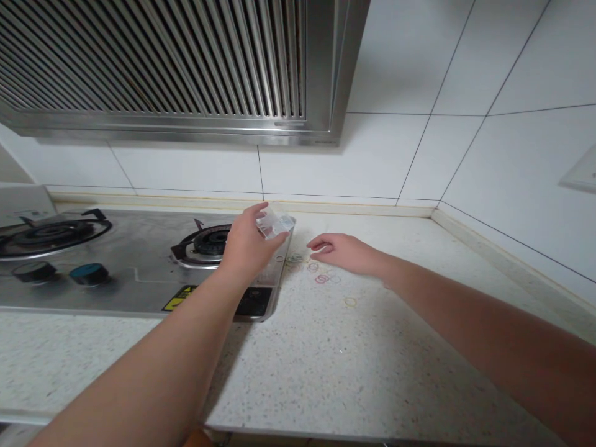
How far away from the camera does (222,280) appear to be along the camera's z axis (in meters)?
0.250

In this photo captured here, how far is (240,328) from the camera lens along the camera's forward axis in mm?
283

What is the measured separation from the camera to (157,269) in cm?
39.6

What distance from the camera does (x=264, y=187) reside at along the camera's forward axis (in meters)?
0.644

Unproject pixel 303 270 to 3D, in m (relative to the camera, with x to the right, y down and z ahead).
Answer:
(0.013, 0.125, 0.393)

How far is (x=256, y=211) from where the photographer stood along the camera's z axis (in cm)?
30.9

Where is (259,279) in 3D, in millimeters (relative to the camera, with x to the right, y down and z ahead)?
(-70, 135, 361)

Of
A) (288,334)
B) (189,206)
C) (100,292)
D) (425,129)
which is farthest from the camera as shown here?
(189,206)

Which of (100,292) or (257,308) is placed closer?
(257,308)

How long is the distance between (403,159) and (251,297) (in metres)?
0.597

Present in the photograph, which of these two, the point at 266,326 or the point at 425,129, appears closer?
the point at 266,326

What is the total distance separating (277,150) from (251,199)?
9.00 inches

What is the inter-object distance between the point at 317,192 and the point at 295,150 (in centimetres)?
18.3

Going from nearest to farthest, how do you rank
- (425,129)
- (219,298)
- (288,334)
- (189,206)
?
(219,298) → (288,334) → (425,129) → (189,206)

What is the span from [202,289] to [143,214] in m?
0.571

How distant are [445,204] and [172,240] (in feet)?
2.684

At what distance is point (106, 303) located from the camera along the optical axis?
1.056ft

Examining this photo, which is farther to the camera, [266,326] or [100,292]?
[100,292]

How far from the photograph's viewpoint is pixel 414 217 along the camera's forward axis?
646 millimetres

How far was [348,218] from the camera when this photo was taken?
0.640 m

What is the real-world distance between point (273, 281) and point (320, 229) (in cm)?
25.3

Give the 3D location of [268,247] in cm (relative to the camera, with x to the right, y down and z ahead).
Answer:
(-4.3, 4.8, 29.3)

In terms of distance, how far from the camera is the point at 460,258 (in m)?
0.433
